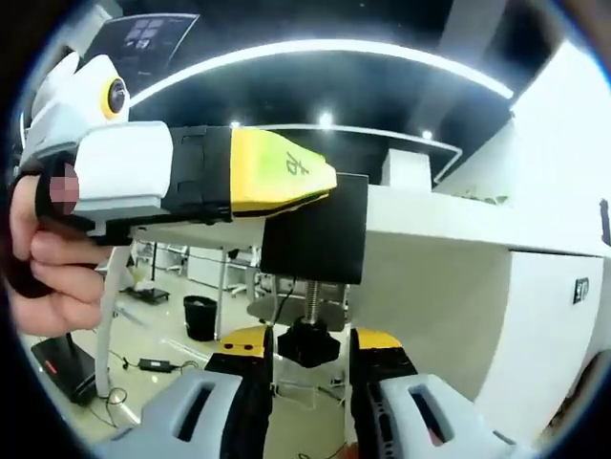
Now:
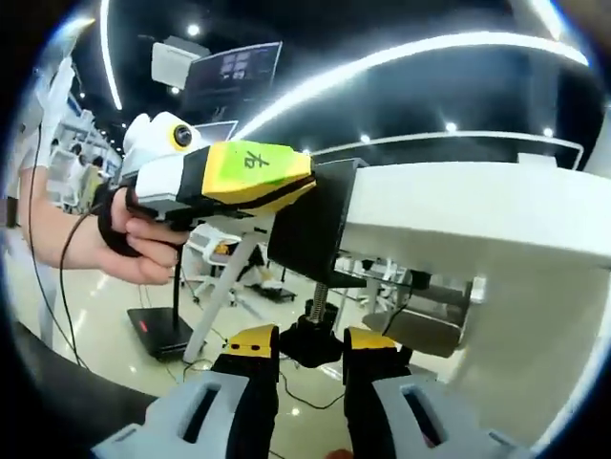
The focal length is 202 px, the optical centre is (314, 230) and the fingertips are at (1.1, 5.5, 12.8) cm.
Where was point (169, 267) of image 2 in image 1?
[95, 301]
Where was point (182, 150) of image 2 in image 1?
[113, 119]
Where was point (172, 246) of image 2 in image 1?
[93, 268]
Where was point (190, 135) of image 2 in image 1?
[123, 95]
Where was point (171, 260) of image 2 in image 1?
[97, 291]
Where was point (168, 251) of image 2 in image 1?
[91, 277]
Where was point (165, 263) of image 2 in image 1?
[90, 297]
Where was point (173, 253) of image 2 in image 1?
[98, 280]
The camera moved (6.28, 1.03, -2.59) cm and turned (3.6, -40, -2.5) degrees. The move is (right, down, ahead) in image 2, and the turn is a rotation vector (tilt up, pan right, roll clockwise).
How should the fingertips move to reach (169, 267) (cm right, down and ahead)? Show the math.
In image 1: (95, 301)
Lens distortion: too large to triangulate
Estimated depth ≈ 14.0 cm
Right of the camera ≈ -12.6 cm
Down from the camera ≈ 3.2 cm
From the fingertips = (right, down, depth) - fingertips = (-12.6, 3.2, 14.0) - (1.1, 5.5, 12.8) = (-13.7, -2.3, 1.2) cm
Between the fingers? no
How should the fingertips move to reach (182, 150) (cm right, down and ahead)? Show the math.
In image 1: (113, 119)
Lens distortion: too large to triangulate
Estimated depth ≈ 13.5 cm
Right of the camera ≈ -11.2 cm
Down from the camera ≈ -6.8 cm
From the fingertips = (right, down, depth) - fingertips = (-11.2, -6.8, 13.5) - (1.1, 5.5, 12.8) = (-12.3, -12.3, 0.7) cm
Between the fingers? no
